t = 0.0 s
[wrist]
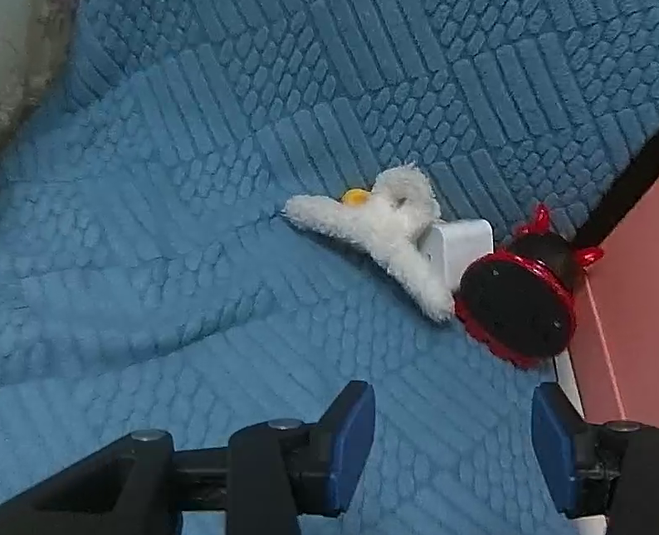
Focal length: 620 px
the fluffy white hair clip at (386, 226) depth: 362 mm
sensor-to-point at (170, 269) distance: 335 mm
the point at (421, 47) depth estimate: 353 mm
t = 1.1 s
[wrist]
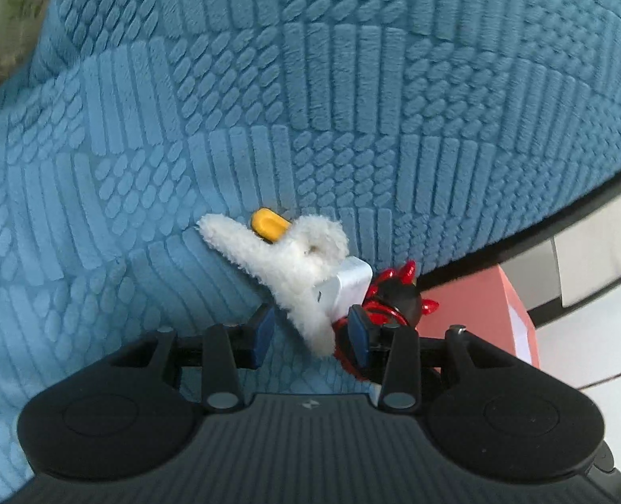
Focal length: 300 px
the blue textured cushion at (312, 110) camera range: 158 mm
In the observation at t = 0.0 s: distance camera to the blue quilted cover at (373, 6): 341 mm
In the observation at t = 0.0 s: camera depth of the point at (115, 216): 342 mm
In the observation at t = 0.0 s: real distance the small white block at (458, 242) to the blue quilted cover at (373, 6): 155 mm
